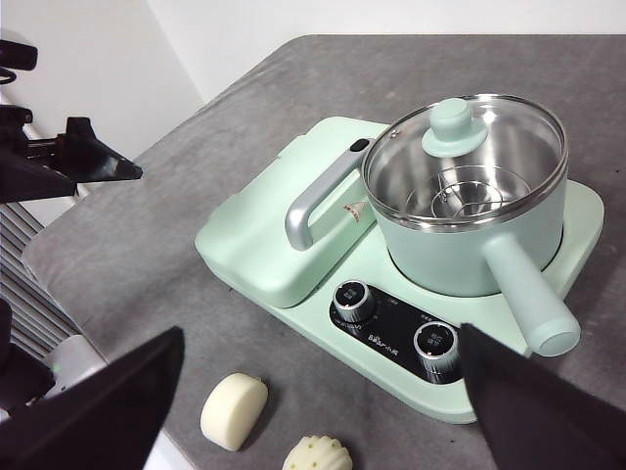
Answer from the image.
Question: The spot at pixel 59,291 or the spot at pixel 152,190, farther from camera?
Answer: It's the spot at pixel 152,190.

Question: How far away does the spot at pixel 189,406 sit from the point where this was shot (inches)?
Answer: That's 17.7 in.

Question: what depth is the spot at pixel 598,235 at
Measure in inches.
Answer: 14.7 in or so.

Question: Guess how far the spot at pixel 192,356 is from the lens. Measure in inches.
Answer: It's roughly 19.4 in from the lens.

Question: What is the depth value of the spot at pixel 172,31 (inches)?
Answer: That's 57.0 in.

